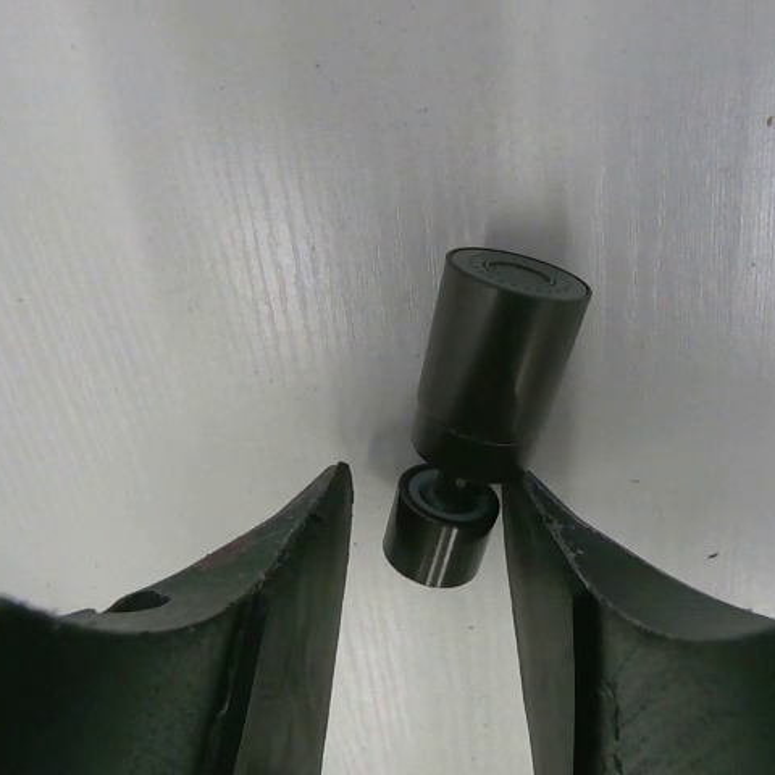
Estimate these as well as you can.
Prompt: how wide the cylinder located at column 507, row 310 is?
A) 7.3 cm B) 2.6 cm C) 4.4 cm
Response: B

